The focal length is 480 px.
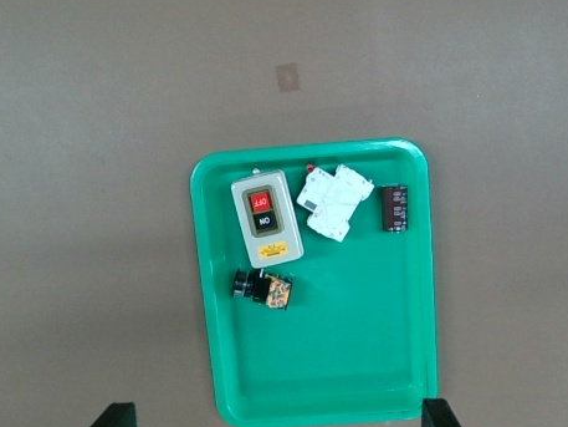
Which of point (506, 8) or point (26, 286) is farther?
point (26, 286)

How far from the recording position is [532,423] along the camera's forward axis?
580 mm

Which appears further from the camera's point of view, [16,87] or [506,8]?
[16,87]

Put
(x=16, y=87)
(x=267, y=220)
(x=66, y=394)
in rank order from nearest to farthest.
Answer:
1. (x=267, y=220)
2. (x=16, y=87)
3. (x=66, y=394)

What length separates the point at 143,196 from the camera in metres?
0.58

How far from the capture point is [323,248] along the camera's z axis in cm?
56.8

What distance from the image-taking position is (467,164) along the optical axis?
1.796ft

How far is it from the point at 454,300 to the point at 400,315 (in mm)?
67

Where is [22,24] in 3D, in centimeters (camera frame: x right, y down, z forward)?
(-29.3, -21.3, 56.2)

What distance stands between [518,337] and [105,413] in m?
0.55

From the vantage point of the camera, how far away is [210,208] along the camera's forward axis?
55.1 cm

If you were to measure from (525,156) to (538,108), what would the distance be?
55 millimetres

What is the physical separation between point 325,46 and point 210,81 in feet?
0.44

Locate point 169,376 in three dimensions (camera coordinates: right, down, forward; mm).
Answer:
(-142, 203, 603)

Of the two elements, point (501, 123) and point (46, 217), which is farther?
point (46, 217)

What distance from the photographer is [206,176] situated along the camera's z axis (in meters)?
0.54

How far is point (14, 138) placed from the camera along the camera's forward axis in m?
0.58

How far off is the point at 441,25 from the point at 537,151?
0.18m

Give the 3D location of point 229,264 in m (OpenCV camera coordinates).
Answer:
(-0.064, 0.060, 0.573)

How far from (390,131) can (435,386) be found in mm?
304

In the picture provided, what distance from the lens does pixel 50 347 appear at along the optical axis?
24.00 inches

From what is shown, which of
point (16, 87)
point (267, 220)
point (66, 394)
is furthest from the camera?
point (66, 394)

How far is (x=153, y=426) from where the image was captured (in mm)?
613
